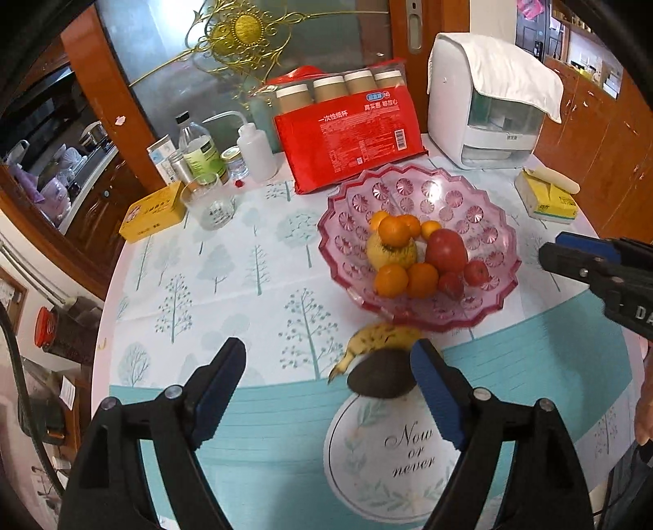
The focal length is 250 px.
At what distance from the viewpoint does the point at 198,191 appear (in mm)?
452

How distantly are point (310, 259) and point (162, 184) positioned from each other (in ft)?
1.722

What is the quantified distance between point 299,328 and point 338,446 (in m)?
0.162

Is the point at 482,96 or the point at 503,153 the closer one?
the point at 482,96

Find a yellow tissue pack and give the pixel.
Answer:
(547, 199)

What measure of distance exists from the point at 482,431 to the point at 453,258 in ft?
0.880

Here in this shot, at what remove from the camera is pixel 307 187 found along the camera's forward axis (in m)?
0.434

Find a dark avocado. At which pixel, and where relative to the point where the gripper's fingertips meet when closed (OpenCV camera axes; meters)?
(381,375), offset (0.058, 0.067, 0.110)

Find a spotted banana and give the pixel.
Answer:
(379,336)

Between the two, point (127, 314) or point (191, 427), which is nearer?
point (191, 427)

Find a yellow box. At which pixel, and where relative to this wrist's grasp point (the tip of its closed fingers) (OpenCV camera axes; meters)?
(153,212), offset (-0.380, -0.176, 0.320)

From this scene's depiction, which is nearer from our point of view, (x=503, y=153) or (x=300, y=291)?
(x=300, y=291)

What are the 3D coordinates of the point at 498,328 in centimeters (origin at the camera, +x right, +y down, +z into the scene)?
(24.2, 7.3, 28.3)

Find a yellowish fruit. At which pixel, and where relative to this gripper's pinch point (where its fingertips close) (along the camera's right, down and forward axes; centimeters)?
(391, 252), offset (8.0, -6.3, 16.6)

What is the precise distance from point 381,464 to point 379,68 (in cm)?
63.2

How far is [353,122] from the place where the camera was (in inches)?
14.78

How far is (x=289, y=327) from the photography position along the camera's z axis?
13.02 inches

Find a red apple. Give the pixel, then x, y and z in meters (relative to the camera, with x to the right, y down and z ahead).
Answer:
[447, 251], at (0.153, -0.031, 0.287)

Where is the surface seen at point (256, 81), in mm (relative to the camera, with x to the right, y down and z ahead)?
(-152, -431, 417)

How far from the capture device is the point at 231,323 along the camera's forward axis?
0.345m

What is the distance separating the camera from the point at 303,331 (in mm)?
326

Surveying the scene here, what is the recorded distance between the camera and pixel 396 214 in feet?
1.266

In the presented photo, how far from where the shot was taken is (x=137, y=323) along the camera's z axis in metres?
0.367
